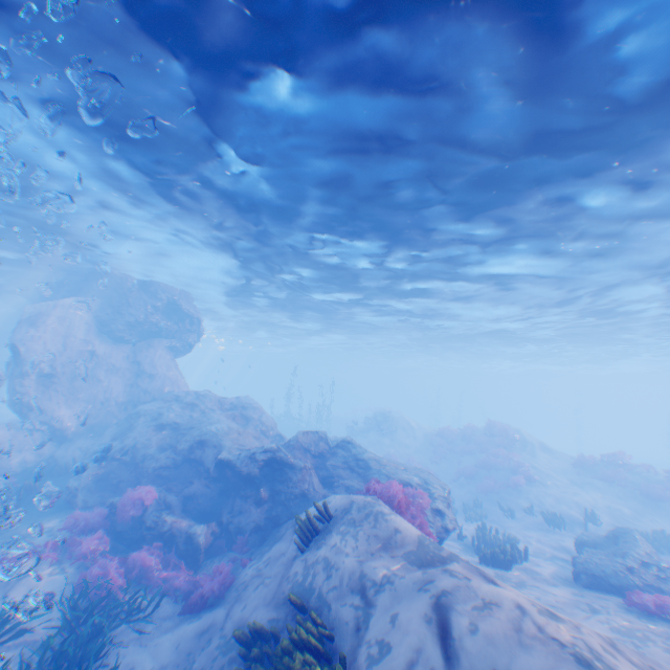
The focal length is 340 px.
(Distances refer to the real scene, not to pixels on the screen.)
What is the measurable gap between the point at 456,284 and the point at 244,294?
1506 cm

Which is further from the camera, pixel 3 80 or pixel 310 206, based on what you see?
pixel 310 206

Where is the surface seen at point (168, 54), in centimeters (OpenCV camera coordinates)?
(-347, -582, 696)

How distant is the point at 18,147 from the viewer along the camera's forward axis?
10.2m

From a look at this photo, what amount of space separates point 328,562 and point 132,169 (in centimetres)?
1272

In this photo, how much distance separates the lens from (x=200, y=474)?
1368cm

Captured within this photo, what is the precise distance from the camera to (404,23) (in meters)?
6.06

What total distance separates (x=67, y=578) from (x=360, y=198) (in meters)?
14.6

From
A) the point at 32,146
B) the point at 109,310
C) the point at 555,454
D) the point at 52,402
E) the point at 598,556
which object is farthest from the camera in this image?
the point at 555,454

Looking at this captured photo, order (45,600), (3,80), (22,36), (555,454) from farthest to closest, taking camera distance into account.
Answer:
(555,454), (45,600), (3,80), (22,36)

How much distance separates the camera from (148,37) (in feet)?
21.7

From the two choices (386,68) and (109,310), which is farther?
(109,310)

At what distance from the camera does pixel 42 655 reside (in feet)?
22.6

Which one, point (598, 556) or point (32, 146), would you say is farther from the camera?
point (598, 556)

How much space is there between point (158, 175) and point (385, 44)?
8.30 m

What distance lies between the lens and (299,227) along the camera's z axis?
14062mm

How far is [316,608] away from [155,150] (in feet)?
40.7

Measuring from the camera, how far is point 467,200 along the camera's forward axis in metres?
11.3

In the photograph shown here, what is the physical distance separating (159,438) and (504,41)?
721 inches

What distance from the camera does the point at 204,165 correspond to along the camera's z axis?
34.3ft

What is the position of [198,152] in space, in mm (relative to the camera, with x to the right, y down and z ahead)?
(-4024, -5381, 9867)

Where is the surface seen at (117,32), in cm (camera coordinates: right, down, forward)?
(-427, -594, 659)

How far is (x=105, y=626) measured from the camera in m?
7.70
